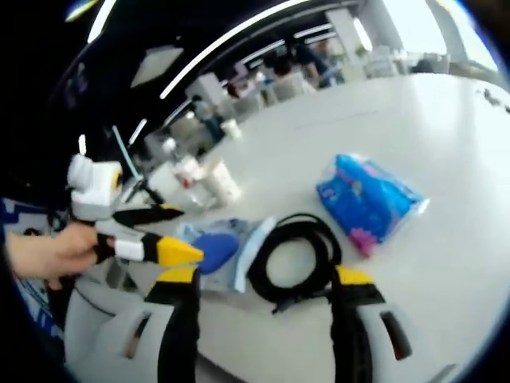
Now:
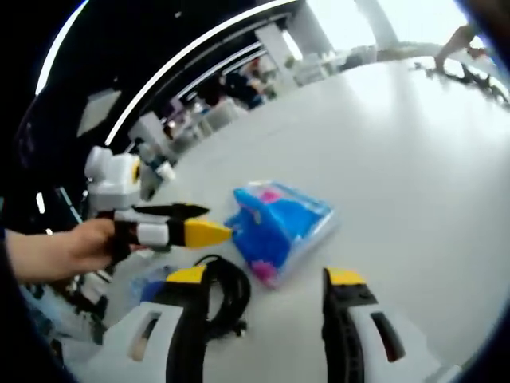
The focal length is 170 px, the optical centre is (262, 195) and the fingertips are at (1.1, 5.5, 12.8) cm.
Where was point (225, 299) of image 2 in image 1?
[316, 261]
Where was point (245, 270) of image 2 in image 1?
[338, 235]
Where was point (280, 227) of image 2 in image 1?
[385, 202]
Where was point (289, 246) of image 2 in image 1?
[389, 222]
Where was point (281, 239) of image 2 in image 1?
[383, 214]
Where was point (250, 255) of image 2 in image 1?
[347, 222]
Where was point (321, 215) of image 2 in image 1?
[413, 200]
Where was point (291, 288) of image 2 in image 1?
[382, 260]
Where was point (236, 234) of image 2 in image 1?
[328, 199]
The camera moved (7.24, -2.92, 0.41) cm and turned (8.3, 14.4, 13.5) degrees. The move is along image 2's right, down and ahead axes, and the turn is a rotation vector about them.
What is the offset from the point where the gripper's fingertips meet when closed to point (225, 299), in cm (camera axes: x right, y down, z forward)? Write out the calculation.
Same point in image 1: (316, 261)
Lens distortion: too large to triangulate
Depth ≈ 15.2 cm
Right of the camera ≈ -4.0 cm
Down from the camera ≈ 11.0 cm
Offset = (right, down, depth) − fingertips = (-4.0, 11.0, 15.2) − (1.1, 5.5, 12.8) = (-5.1, 5.5, 2.4) cm
Between the fingers? no
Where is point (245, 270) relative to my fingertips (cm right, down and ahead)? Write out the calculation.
Same point in image 1: (338, 235)
Lens distortion: too large to triangulate
Depth ≈ 18.4 cm
Right of the camera ≈ -2.0 cm
Down from the camera ≈ 8.8 cm
Offset = (right, down, depth) − fingertips = (-2.0, 8.8, 18.4) − (1.1, 5.5, 12.8) = (-3.1, 3.3, 5.6) cm
Between the fingers? no
